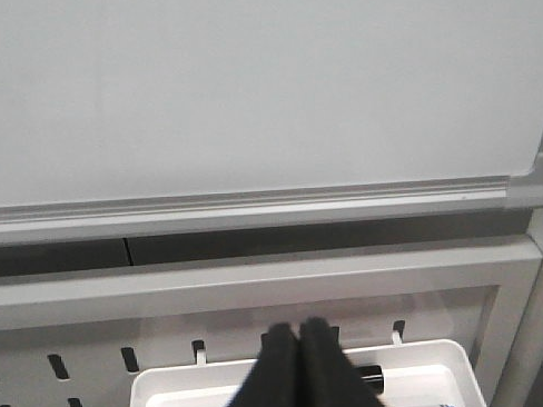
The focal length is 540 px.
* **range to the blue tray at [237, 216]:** Not in the image.
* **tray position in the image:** [152, 404]
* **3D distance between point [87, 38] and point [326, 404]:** 17 centimetres.
